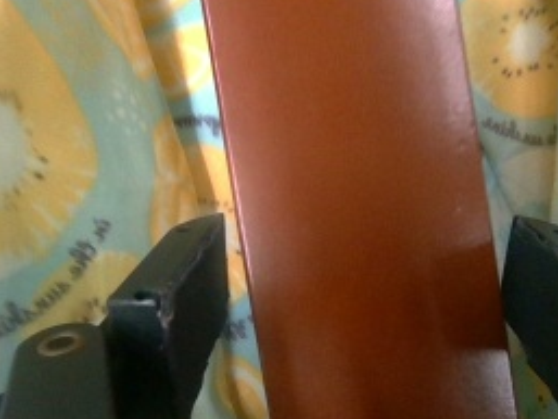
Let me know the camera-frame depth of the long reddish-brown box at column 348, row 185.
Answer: Roughly 8.2 cm from the viewpoint.
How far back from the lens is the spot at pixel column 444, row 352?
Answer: Close to 8.1 cm.
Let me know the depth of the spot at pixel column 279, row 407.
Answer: The camera is 8.3 cm from the spot at pixel column 279, row 407.
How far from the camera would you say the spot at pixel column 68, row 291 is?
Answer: Estimated at 9.9 cm.
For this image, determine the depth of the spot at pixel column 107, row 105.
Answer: Close to 10.8 cm.
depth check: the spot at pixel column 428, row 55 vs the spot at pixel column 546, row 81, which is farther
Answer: That would be the spot at pixel column 546, row 81.
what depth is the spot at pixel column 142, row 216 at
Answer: About 11.6 cm from the camera.
